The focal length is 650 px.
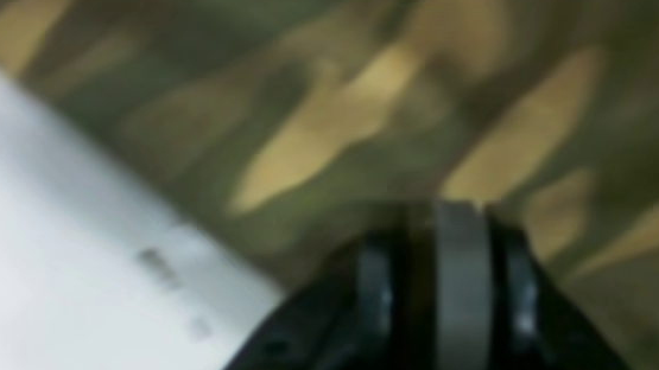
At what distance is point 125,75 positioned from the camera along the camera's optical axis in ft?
0.498

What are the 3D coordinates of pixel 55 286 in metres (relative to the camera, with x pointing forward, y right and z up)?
(0.163, -0.064, -0.025)

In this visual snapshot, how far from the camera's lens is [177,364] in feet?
0.505

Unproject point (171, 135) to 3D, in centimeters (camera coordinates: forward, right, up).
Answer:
(15.0, -3.3, 1.0)

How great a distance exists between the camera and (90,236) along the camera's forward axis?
16.0cm

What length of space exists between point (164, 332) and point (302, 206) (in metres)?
0.046

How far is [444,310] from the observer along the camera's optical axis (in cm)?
8.7

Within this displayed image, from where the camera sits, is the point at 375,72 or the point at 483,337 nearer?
the point at 483,337

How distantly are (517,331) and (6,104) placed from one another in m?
0.132

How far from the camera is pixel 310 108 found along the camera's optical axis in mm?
145

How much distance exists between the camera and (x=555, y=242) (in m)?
0.137

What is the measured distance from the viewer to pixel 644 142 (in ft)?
0.442

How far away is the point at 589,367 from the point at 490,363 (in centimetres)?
1.7

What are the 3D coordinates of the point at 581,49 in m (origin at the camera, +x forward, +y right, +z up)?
(0.137, 0.054, 0.029)

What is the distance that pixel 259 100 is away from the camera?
5.80 inches

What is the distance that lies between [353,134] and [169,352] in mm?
67

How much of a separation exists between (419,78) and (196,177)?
5.3 cm

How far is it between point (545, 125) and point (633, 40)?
25 mm

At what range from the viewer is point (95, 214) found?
0.160 m
